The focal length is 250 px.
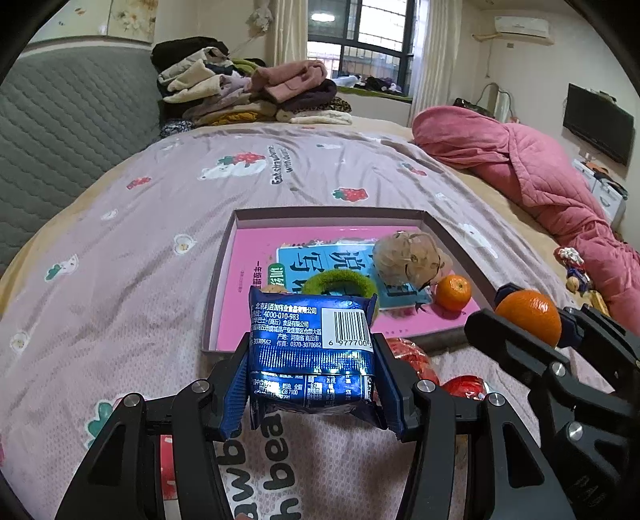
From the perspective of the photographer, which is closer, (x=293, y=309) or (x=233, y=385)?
(x=233, y=385)

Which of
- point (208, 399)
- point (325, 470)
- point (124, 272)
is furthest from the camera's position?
point (124, 272)

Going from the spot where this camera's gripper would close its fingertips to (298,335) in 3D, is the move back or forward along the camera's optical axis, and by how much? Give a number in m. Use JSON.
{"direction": "back", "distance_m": 0.030}

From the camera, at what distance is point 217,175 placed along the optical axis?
18.42 inches

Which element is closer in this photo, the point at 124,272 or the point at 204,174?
the point at 124,272

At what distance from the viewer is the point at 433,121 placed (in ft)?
2.348

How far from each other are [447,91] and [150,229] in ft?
10.912

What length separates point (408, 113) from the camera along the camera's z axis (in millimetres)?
2382

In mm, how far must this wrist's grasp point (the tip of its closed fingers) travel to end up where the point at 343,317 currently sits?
29

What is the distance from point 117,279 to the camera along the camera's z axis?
23.7 cm

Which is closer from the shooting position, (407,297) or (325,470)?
(325,470)

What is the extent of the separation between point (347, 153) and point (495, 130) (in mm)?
613

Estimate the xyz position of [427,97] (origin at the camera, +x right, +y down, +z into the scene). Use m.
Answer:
(1.299, -2.063, 2.116)

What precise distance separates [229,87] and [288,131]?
22.22 inches

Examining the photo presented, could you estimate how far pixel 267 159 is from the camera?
1.792 feet

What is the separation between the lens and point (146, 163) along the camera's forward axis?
540 millimetres

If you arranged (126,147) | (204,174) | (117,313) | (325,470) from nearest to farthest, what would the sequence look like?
(325,470) < (117,313) < (204,174) < (126,147)

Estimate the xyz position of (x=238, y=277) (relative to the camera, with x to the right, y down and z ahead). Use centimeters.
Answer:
(-8.6, 0.3, 26.6)

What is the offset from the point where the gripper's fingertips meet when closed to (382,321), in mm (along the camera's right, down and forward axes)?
(65, 12, 102)

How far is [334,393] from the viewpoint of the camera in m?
0.084

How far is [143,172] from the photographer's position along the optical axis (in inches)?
19.35

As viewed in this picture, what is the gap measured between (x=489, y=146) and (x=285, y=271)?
85.9 centimetres

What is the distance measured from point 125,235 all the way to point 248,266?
0.233m

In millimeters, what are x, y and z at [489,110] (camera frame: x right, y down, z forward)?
(2399, -2270, 2201)

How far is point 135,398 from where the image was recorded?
0.062 m

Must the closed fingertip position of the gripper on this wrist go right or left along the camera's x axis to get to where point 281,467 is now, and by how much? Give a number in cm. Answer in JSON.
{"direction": "left", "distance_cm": 2.4}

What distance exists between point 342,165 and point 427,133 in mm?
483
